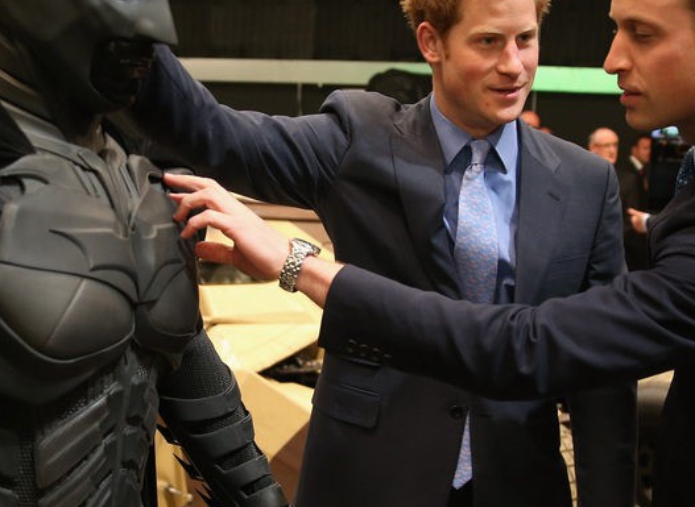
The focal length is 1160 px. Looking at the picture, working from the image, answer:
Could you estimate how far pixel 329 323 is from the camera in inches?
68.6

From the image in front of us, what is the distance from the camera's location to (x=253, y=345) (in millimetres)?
3848

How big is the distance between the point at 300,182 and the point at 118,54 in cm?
64

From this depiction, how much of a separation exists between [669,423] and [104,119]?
3.31 feet

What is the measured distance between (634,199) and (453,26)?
5.32 m

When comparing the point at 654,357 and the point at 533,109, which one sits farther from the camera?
the point at 533,109

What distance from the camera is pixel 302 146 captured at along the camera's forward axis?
1974mm

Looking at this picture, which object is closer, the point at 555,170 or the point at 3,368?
the point at 3,368

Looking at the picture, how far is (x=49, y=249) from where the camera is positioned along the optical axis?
4.38 ft

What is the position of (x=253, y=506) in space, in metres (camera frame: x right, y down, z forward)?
(-0.14, 0.39, 1.78)

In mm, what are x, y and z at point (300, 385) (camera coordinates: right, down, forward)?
(-156, 433, 3814)

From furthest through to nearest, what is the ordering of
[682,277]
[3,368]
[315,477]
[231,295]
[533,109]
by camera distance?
1. [533,109]
2. [231,295]
3. [315,477]
4. [682,277]
5. [3,368]

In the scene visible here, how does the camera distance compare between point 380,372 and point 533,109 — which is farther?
point 533,109

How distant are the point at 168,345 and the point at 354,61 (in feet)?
23.4

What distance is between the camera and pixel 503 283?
6.29 ft

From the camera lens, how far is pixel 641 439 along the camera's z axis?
4.46 m

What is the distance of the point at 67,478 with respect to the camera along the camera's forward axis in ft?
4.58

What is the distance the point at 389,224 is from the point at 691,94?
0.52 m

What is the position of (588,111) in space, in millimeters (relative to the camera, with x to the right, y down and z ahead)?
(1815, -1073, 8797)

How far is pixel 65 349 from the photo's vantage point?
133 centimetres

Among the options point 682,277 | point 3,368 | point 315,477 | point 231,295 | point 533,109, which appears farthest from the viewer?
point 533,109

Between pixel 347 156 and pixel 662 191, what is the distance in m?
3.32

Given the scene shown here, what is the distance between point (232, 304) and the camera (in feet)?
13.6
